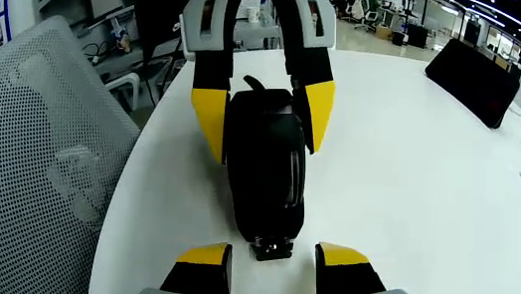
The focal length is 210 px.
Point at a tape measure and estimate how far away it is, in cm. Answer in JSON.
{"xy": [264, 165], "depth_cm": 10.6}
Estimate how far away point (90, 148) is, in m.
0.167
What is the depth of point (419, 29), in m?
3.100
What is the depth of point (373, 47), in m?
2.892
